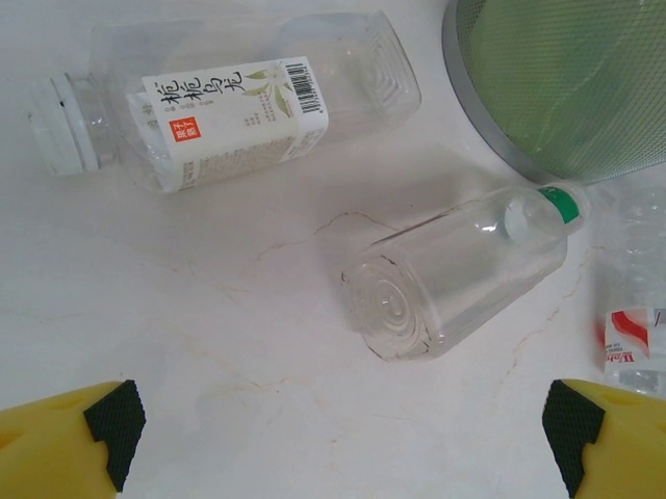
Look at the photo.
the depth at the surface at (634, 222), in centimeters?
approximately 39.1 centimetres

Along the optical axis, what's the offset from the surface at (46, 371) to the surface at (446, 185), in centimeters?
approximately 12.7 centimetres

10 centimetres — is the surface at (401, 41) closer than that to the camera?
nope

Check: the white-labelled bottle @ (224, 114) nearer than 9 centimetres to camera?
nope

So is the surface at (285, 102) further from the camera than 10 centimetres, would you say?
yep

